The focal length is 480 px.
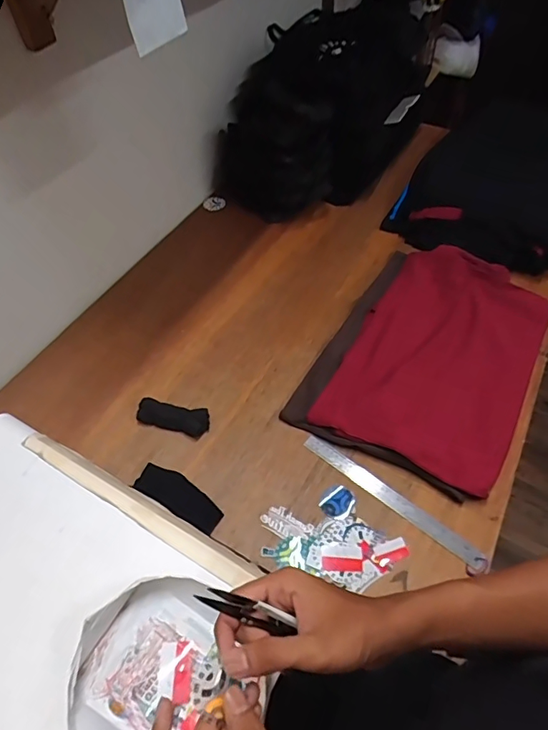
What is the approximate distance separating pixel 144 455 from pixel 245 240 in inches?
23.62

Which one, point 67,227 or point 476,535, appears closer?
point 476,535

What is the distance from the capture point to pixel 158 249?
1229 mm

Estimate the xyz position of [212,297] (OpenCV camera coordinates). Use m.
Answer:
(-0.136, -0.150, 1.051)

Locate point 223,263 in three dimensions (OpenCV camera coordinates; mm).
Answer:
(-123, -246, 1152)

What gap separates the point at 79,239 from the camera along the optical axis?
112.7 cm

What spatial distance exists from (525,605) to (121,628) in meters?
0.404

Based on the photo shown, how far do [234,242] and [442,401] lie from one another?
632 mm

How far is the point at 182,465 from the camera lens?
0.811 meters

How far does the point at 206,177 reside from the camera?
49.59 inches

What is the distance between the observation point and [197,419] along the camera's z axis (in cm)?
84.6

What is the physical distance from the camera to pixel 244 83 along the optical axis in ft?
3.986

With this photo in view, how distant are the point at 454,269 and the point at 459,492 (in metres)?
0.511

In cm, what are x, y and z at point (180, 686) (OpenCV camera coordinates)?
(-9.4, 32.4, 47.6)

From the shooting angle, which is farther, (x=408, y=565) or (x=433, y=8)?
(x=433, y=8)

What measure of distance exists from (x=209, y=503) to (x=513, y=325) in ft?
2.366

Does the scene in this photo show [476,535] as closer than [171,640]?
No

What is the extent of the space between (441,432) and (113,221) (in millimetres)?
884

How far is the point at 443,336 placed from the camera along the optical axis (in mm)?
954

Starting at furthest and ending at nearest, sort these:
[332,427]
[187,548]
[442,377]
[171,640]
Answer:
[442,377] > [332,427] > [187,548] > [171,640]

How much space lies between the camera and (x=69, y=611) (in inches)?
20.89

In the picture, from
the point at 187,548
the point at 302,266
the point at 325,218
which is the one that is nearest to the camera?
the point at 187,548

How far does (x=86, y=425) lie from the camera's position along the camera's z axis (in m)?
0.872
